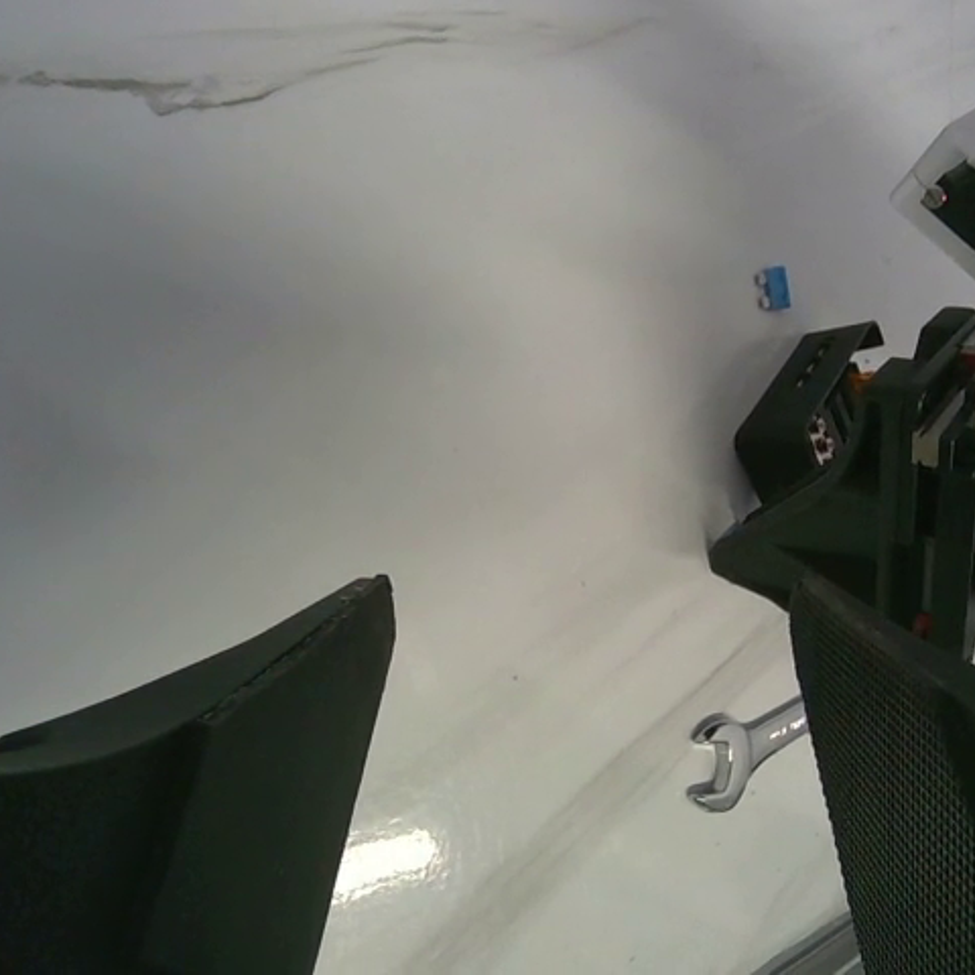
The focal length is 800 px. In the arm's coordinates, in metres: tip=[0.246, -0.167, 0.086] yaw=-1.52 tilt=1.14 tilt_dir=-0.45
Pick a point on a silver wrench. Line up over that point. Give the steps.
Silver wrench: pixel (742, 746)
Going straight down, the gripper lands at: (346, 569)
Error right in the image ≈ 0.169 m
Error up in the image ≈ -0.078 m
Image right, in the arm's axes = (cos(yaw), sin(yaw)) = (cos(-1.52), sin(-1.52)) = (0.051, -0.999)
Image up, in the arm's axes = (-sin(yaw), cos(yaw)) = (0.999, 0.051)
Move = error right × image right + error up × image up = 0.169 × (0.051, -0.999) + (-0.078) × (0.999, 0.051) = (-0.069, -0.173) m
Target = tip + move = (0.246, -0.167) + (-0.069, -0.173) = (0.177, -0.340) m
Distance to move = √((-0.069)² + (-0.173)²) = 0.186 m
Lined up before the move (within 0.02 m)? 0.186 ≥ 0.02, so no
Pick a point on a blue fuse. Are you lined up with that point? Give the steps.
Blue fuse: pixel (774, 279)
Going straight down, the gripper lands at: (346, 569)
Error right in the image ≈ 0.198 m
Error up in the image ≈ 0.118 m
Image right, in the arm's axes = (cos(yaw), sin(yaw)) = (cos(-1.52), sin(-1.52)) = (0.051, -0.999)
Image up, in the arm's axes = (-sin(yaw), cos(yaw)) = (0.999, 0.051)
Move = error right × image right + error up × image up = 0.198 × (0.051, -0.999) + 0.118 × (0.999, 0.051) = (0.128, -0.192) m
Target = tip + move = (0.246, -0.167) + (0.128, -0.192) = (0.374, -0.359) m
Distance to move = √(0.128² + (-0.192)²) = 0.231 m
Lined up (within 0.02 m)? 0.231 ≥ 0.02, so no
